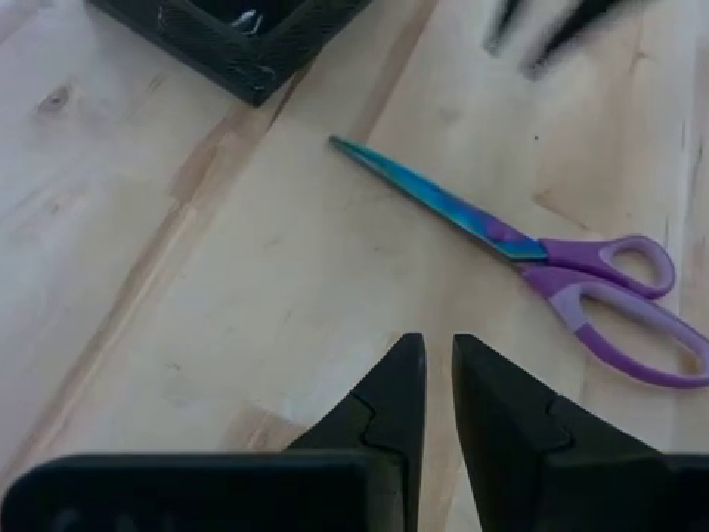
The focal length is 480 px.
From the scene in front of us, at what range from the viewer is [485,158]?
24.4 centimetres

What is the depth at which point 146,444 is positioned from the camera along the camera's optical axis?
6.65 inches

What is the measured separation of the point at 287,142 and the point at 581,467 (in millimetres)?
204

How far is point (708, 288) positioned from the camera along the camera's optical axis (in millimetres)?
234

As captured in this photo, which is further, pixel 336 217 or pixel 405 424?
pixel 336 217

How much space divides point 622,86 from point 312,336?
0.823 feet

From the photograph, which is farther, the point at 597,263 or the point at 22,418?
the point at 597,263

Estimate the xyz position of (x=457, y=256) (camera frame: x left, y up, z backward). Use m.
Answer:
(-0.048, 0.004, -0.218)

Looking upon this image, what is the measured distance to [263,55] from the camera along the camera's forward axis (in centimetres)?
22.0

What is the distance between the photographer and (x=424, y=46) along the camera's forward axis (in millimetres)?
270

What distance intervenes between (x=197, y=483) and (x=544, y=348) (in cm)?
19.6

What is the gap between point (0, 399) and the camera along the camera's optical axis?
0.552 feet

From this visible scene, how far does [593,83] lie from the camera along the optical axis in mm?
282

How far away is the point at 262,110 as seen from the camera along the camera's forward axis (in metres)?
0.234

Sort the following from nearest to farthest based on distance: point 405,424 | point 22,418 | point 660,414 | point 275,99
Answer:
point 405,424
point 22,418
point 660,414
point 275,99

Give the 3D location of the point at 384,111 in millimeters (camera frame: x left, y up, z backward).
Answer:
(-16, 79, -246)

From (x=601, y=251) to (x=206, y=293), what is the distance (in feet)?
0.594

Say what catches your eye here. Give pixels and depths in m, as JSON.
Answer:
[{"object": "scissors", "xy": [570, 268], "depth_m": 0.220}]
